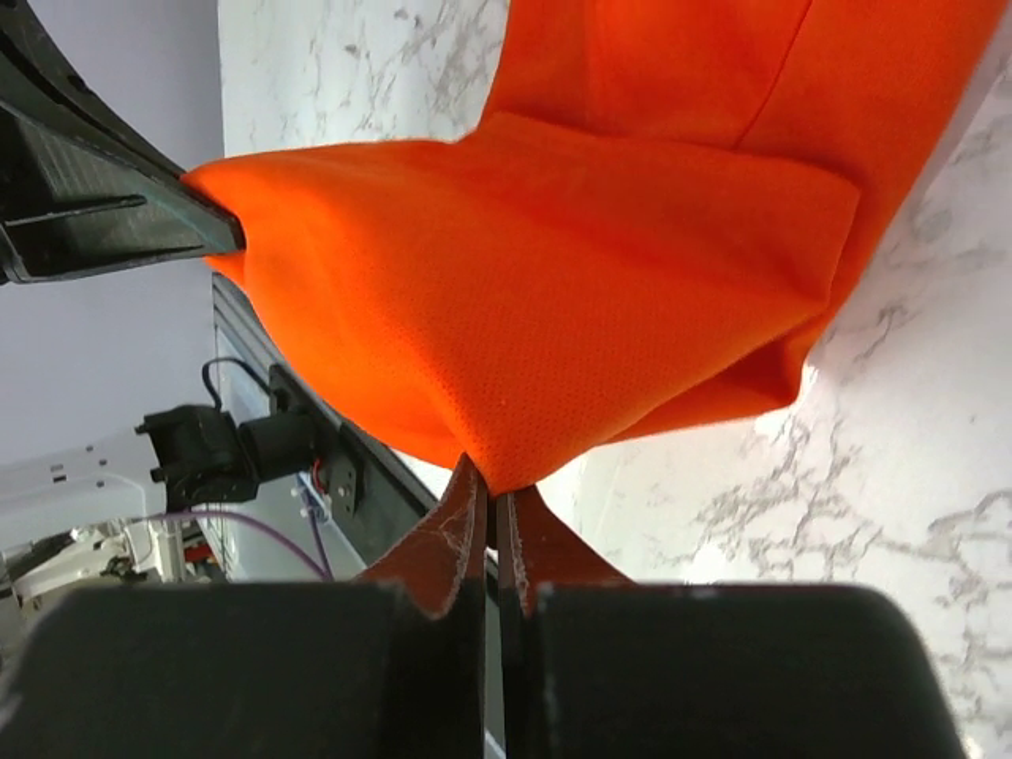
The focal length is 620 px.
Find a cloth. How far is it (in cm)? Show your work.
Location: (623, 261)
Edge pixels: (264, 322), (954, 107)
Apparent size = √((954 - 264)² + (322 - 107)²) = 723 px
Physical size ≈ 21.7 cm
Distance = focal length × physical size / apparent size = 620 × 21.7 / 723 = 18.6 cm
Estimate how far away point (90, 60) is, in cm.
60.7
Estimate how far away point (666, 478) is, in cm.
29.2
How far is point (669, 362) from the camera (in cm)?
14.7
